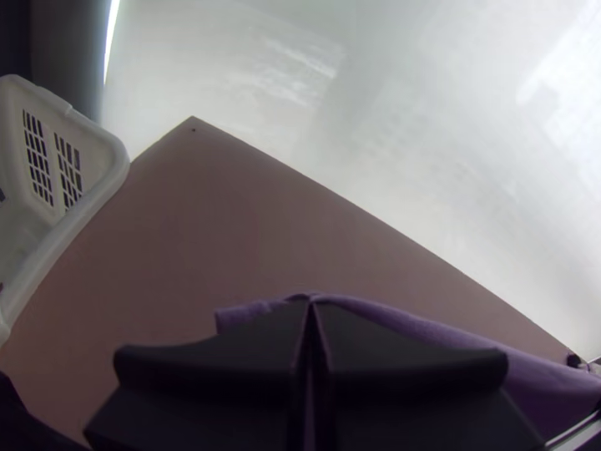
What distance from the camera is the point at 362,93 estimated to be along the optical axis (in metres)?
0.39

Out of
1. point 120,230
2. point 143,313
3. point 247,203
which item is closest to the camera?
point 143,313

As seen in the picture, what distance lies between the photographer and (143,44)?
42.8 centimetres

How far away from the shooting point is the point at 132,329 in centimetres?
19.0

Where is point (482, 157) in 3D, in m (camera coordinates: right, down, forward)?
(0.287, -0.110, 0.383)

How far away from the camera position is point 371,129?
1.391 ft

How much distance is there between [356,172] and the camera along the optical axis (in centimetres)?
48.3

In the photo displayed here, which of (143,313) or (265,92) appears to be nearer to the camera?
(143,313)

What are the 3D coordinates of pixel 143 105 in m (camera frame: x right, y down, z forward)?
(-0.347, -0.266, 0.530)

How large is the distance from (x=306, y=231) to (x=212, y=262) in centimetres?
11.2

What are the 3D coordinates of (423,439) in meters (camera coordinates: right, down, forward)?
(0.018, 0.031, 0.030)

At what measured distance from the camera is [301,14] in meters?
0.33

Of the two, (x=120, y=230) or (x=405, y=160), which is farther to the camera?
(x=405, y=160)

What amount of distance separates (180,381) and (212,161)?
31.7cm

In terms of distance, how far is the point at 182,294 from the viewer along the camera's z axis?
0.738 ft

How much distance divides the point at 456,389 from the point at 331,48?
0.43 meters

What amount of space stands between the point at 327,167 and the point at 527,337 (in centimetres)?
48.6

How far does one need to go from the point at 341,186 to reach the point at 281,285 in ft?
0.95

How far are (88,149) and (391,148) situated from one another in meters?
0.43

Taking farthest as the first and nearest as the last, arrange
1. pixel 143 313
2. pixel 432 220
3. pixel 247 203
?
pixel 432 220, pixel 247 203, pixel 143 313

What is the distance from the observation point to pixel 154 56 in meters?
0.44

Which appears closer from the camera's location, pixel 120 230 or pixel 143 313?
pixel 143 313

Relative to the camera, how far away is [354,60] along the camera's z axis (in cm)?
36.0
